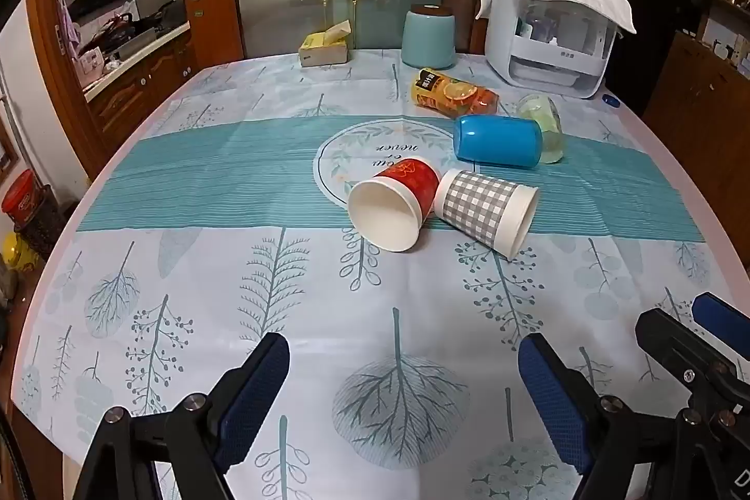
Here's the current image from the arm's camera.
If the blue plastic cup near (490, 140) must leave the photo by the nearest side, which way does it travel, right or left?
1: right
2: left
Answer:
1
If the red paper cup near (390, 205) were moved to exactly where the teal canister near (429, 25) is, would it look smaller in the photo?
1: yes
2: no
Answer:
1
